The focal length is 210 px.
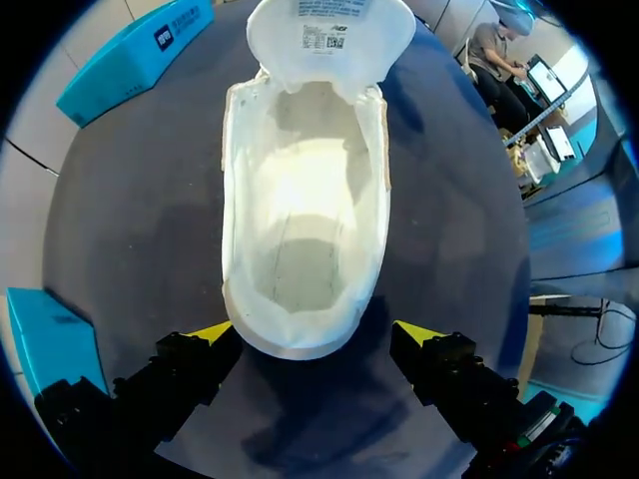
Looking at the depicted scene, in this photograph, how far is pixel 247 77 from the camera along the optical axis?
0.712 feet

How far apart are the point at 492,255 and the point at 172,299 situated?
1.192 ft

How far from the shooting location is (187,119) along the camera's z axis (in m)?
0.20

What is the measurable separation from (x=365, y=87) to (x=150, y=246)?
24.3cm

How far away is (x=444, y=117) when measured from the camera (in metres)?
0.23

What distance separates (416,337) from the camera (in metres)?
0.08

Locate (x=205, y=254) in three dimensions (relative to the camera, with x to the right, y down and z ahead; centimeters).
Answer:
(-10.4, 1.0, 17.6)

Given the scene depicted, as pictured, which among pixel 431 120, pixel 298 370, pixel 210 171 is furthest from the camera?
pixel 431 120

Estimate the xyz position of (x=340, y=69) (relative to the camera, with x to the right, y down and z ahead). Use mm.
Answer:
(14, -104, 93)

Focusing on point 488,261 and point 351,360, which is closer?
point 351,360

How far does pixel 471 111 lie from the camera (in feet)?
0.79

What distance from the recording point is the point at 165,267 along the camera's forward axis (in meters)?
0.17

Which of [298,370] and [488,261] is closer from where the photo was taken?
[298,370]

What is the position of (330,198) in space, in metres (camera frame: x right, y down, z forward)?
(0.011, -0.039, 0.177)

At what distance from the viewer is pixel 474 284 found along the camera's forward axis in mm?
188

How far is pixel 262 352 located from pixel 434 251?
0.19m

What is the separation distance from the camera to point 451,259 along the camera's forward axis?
191 millimetres

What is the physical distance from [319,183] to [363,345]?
0.15 meters

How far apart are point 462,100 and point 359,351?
1.395ft

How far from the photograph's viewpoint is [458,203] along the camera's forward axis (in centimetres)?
20.2

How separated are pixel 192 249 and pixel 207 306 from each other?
0.06 metres

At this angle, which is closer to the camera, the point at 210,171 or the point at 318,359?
the point at 318,359

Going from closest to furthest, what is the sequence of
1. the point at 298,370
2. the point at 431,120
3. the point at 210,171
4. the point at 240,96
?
the point at 240,96, the point at 298,370, the point at 210,171, the point at 431,120
